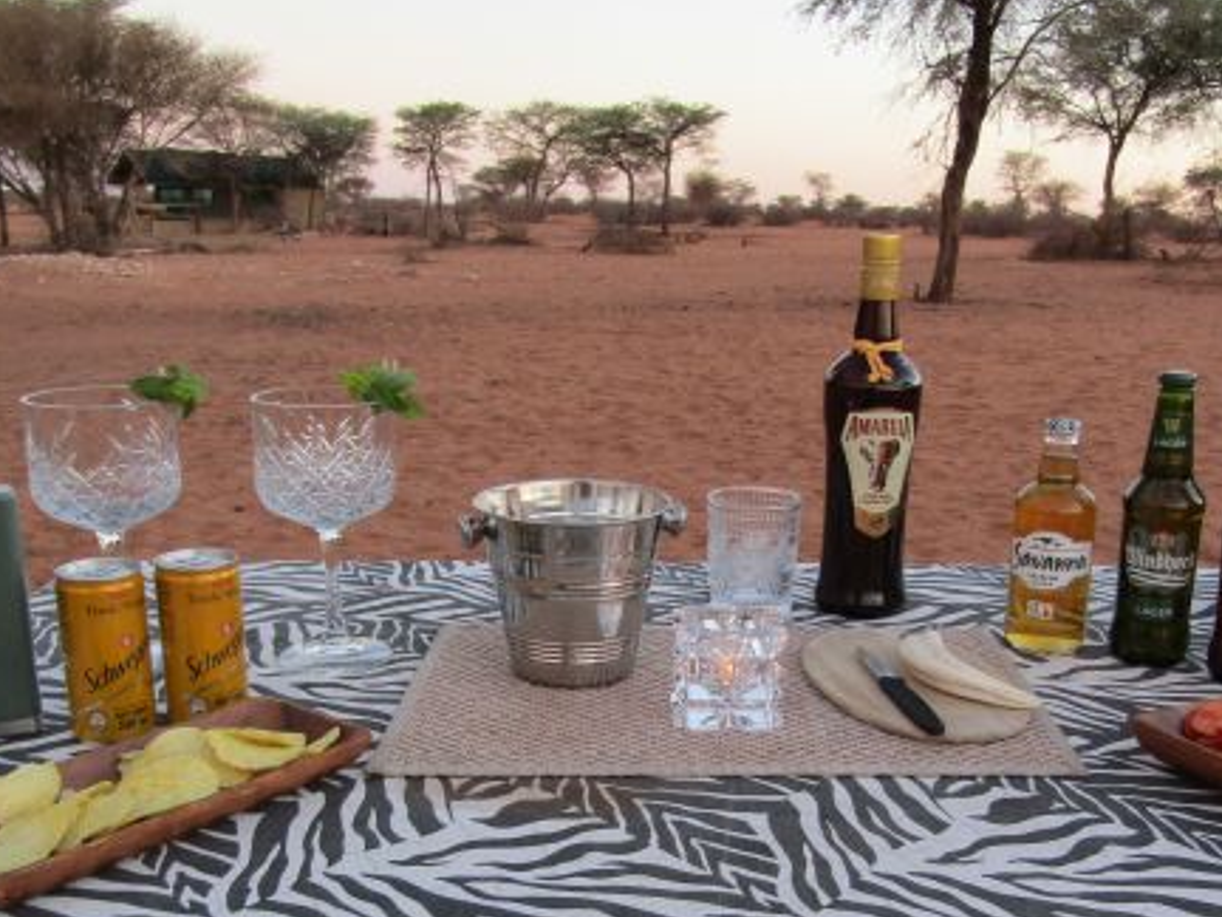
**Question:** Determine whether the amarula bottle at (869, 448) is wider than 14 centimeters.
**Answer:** no

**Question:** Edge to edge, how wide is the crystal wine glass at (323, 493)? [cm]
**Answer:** About 9.7 centimeters, judging by the image.

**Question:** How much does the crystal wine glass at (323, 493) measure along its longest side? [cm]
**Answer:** Probably 20.5 centimeters.

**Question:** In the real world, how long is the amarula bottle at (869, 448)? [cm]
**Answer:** Probably 30.3 centimeters.

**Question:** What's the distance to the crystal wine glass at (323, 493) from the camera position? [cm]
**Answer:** Looks like 116.2 centimeters.

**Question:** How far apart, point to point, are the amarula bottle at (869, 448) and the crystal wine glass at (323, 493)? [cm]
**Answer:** The distance is about 42.4 centimeters.

